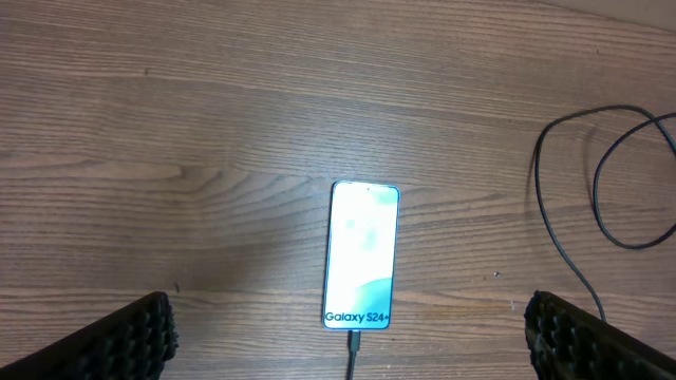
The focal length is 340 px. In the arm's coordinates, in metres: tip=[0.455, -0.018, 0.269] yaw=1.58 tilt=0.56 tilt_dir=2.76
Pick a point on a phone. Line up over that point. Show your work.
Phone: pixel (364, 202)
Spot straight below the gripper: (277, 237)
Offset right in the image ≈ 0.093 m
Offset up in the image ≈ 0.039 m
Image right, in the arm's axes = (cos(yaw), sin(yaw)) = (cos(1.58), sin(1.58)) = (-0.009, 1.000)
Image up, in the arm's axes = (-sin(yaw), cos(yaw)) = (-1.000, -0.009)
Move = offset right × image right + offset up × image up = 0.093 × (-0.009, 1.000) + 0.039 × (-1.000, -0.009) = (-0.040, 0.093) m
Goal = tip + move = (0.455, -0.018) + (-0.040, 0.093) = (0.415, 0.075) m
Distance to move = √((-0.040)² + 0.093²) = 0.101 m
Already lined up (within 0.02 m)? 0.101 ≥ 0.02, so no
